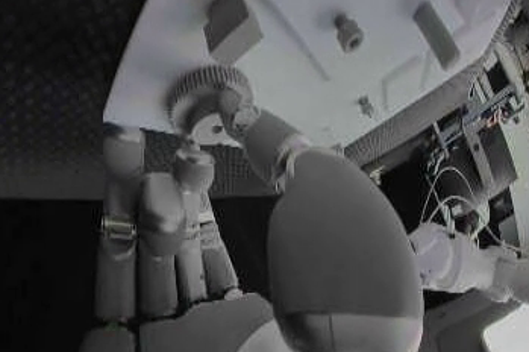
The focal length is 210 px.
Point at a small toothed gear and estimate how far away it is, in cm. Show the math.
Pixel: (196, 94)
Endpoints: (182, 134), (232, 67)
Apparent size = sqrt((232 - 182)^2 + (134 - 67)^2) = 84 px
True size ≈ 4.9 cm
Distance from the camera = focal length * true size / apparent size = 210 * 4.9 / 84 = 12.2 cm
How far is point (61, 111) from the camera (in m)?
0.097
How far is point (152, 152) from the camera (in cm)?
18.5
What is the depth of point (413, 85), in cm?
20.8
